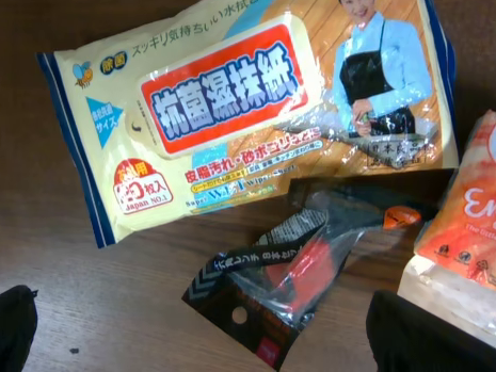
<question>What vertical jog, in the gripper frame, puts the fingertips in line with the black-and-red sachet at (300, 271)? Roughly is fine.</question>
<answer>5 cm down</answer>
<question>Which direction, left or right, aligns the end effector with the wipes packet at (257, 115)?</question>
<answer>right</answer>
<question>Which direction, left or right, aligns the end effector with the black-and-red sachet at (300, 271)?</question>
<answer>right</answer>
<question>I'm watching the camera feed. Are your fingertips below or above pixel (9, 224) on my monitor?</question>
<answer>below</answer>
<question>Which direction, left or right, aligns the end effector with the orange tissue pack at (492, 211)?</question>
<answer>right</answer>
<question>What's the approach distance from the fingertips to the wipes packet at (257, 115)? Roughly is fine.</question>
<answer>11 cm</answer>
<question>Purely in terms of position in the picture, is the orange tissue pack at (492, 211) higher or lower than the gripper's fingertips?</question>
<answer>higher</answer>
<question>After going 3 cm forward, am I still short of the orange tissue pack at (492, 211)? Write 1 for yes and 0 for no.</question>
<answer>1</answer>
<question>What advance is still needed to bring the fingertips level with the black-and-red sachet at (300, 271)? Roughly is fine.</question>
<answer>7 cm</answer>
